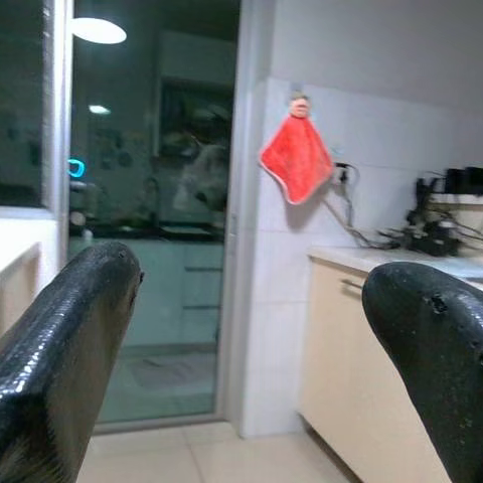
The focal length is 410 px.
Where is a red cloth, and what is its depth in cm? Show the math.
Location: (296, 156)
Edge pixels: (278, 131), (317, 186)
Size in the image = sqrt((317 - 278)^2 + (186 - 131)^2) = 67 px
True size: about 21.0 cm
Depth = focal length * true size / size in the image = 410 * 21.0 / 67 = 128.5 cm
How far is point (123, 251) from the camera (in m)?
0.095
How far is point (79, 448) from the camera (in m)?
0.070
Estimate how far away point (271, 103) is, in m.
1.283
